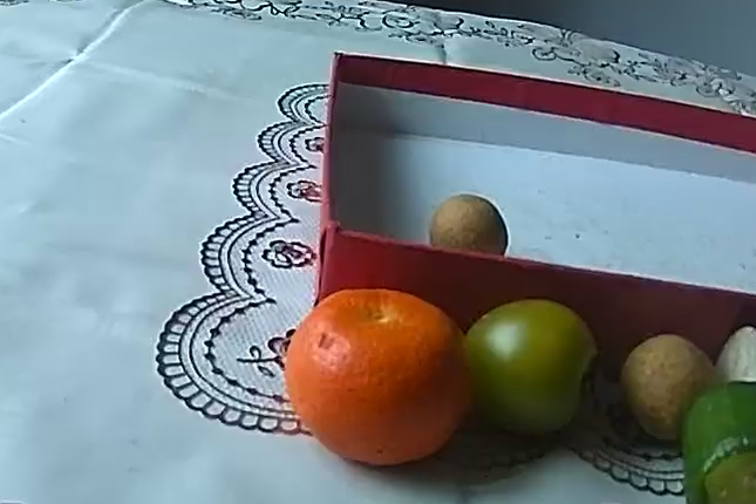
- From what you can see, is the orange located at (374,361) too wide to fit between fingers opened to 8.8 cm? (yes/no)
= no
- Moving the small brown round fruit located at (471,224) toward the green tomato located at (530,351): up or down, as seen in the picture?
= down
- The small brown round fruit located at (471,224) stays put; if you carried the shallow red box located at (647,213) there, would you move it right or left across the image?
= left
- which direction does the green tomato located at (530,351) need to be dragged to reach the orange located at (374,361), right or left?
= left
